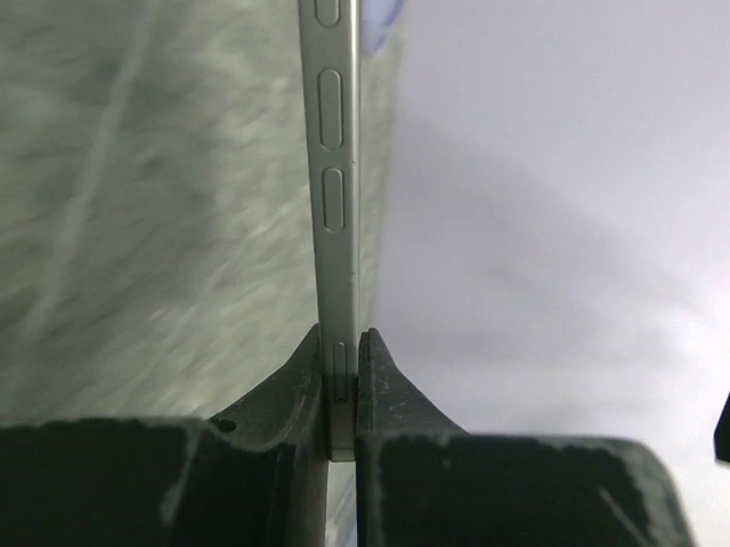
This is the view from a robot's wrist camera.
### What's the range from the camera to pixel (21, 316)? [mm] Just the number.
123

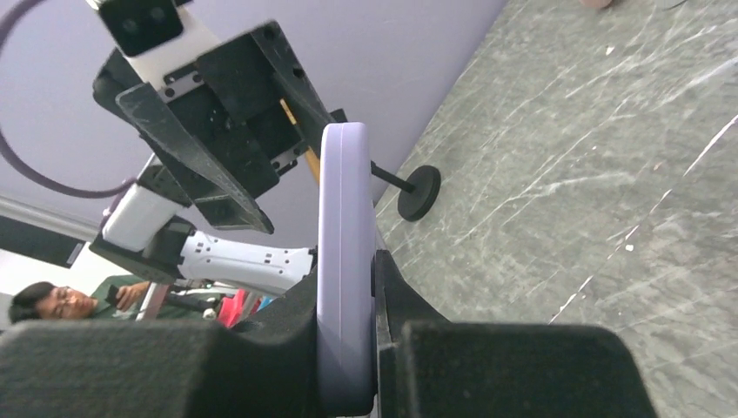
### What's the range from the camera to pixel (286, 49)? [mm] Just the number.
257

